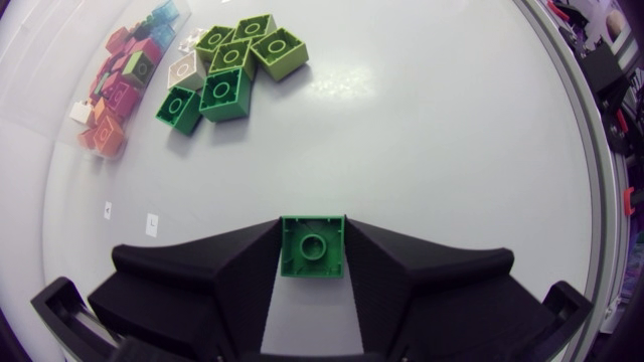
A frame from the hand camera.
Operator: What distance separates pixel x=300, y=252 from the camera? [millimeters] Digits only.
Robot: 108
Operator: What distance is the lone green brick at x=313, y=244 from the camera at? [millimeters] Digits only.
Robot: 106
Operator: Need depth of pixel x=325, y=300 from the camera. [millimeters] Digits only.
Robot: 118
Operator: How far would I have to move to get from pixel x=382, y=195 to the lone green brick at x=313, y=244 in a straight line? [millimeters] Digits only.
Robot: 53
Operator: I need to know: is pixel x=176, y=133 nearer the camera than pixel x=324, y=308 is? (yes/no)
Robot: No
Operator: I wonder if pixel x=352, y=70 is further away from the camera than pixel x=264, y=349. (yes/no)
Robot: Yes
Operator: How far away from the viewer does pixel x=382, y=195 sit? [millimeters] Digits only.
Robot: 131
